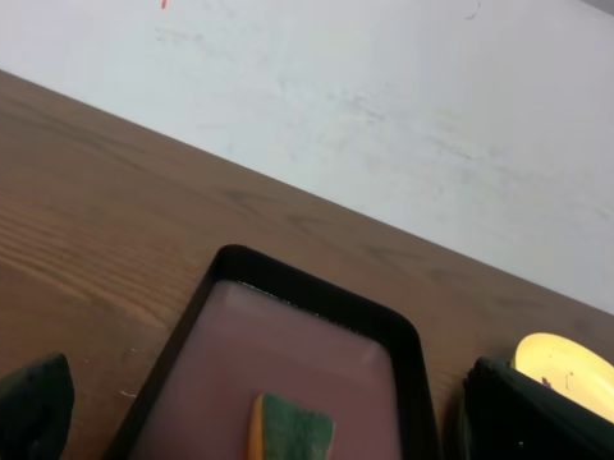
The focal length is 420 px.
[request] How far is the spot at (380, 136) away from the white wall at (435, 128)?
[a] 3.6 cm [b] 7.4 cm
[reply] [b] 7.4 cm
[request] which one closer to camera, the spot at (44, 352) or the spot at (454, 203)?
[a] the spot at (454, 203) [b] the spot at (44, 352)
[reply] [b] the spot at (44, 352)
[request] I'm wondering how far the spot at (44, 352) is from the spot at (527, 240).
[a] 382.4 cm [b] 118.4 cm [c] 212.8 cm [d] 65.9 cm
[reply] [d] 65.9 cm
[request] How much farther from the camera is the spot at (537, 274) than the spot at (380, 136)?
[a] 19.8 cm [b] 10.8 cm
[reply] [b] 10.8 cm
